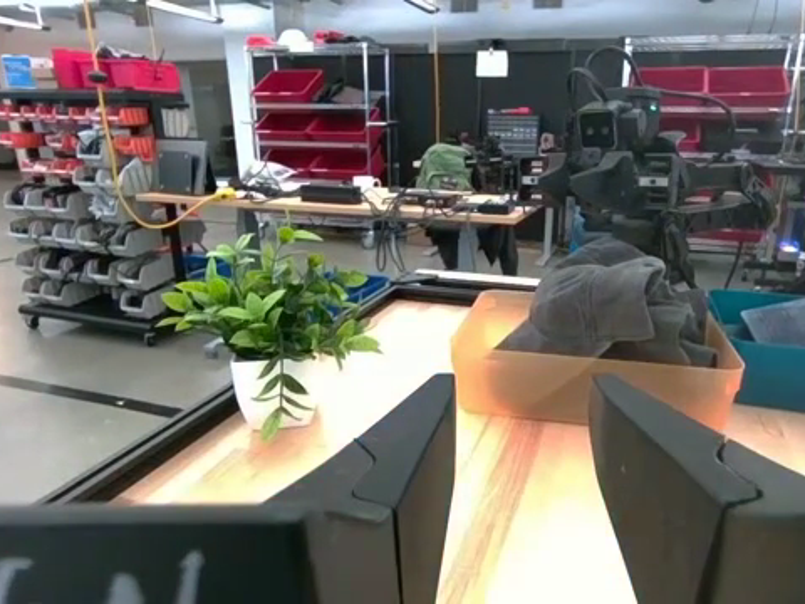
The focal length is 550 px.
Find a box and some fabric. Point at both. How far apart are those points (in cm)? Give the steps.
Box: at (522, 385), depth ~ 48.4 cm
Fabric: at (611, 312), depth ~ 45.5 cm
Gap in the image plane ~ 9.7 cm
Depth gap = 48.4 - 45.5 = 2.9 cm
Distance = sqrt(gap in the image plane**2 + depth gap**2) = sqrt(9.7**2 + 2.9**2) = 10.1 cm
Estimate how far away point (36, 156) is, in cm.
286.7
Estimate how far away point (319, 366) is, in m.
0.448
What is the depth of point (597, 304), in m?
0.462
